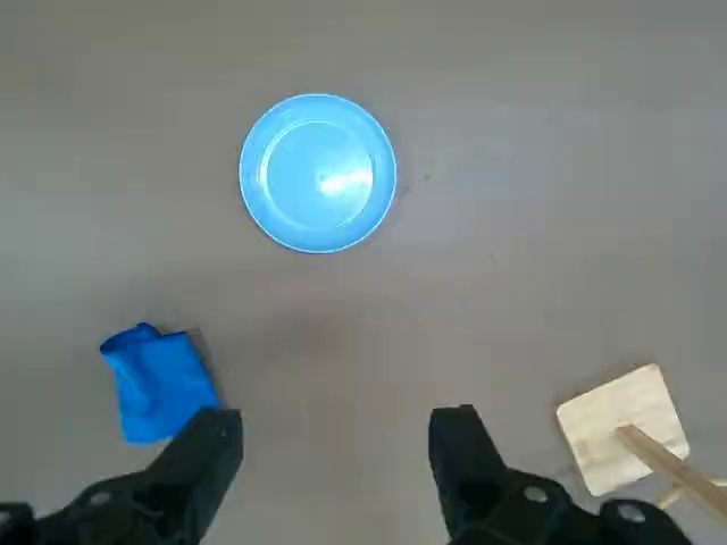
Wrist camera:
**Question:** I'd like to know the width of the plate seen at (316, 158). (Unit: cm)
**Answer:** 19.6cm

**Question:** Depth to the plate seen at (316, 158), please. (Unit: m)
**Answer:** 0.565m

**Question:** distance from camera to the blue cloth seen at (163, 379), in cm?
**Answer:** 58.5cm

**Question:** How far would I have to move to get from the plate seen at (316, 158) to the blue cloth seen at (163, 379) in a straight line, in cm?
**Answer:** 35.8cm

